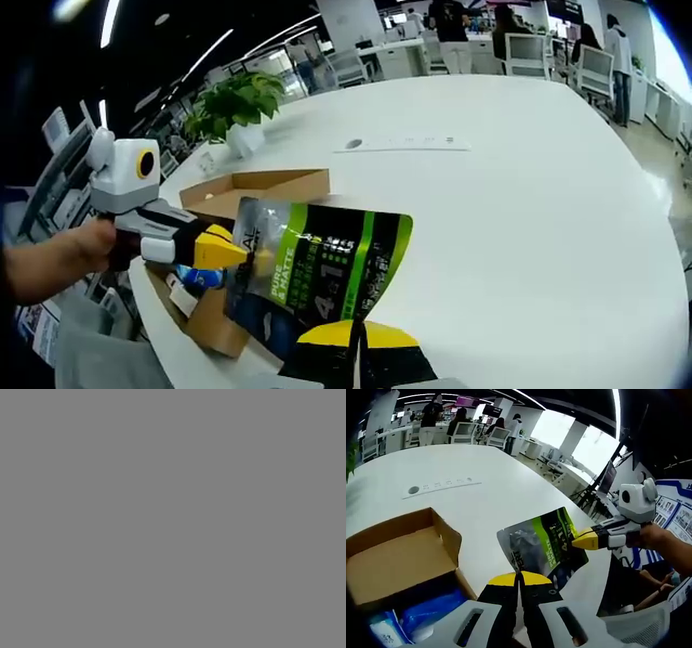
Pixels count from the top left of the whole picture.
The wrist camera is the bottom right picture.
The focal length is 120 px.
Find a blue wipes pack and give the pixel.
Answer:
(430, 610)

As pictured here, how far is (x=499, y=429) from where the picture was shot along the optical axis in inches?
86.36

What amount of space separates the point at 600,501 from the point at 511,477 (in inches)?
20.98

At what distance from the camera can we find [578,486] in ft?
7.54

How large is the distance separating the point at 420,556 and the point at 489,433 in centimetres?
300.2

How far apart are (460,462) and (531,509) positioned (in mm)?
411

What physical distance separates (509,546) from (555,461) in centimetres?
396.1

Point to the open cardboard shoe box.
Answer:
[397, 554]

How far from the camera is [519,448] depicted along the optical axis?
3.67 metres

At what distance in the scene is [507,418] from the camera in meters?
4.25

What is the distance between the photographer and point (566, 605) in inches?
1.96

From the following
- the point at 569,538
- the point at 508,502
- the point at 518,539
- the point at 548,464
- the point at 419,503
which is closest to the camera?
the point at 518,539

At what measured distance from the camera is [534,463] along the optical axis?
401.2 centimetres

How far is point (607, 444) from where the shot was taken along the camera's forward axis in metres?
2.92

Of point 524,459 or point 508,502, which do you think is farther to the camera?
point 524,459

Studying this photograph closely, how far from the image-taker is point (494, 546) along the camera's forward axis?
253 mm

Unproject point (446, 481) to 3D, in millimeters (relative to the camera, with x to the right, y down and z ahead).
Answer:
(-249, -125, 343)

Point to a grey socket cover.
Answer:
(414, 490)

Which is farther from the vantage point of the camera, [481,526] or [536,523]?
[481,526]

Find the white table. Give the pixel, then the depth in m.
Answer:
(482, 469), 0.497 m

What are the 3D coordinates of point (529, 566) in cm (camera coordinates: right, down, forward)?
(1.2, 5.4, 12.8)
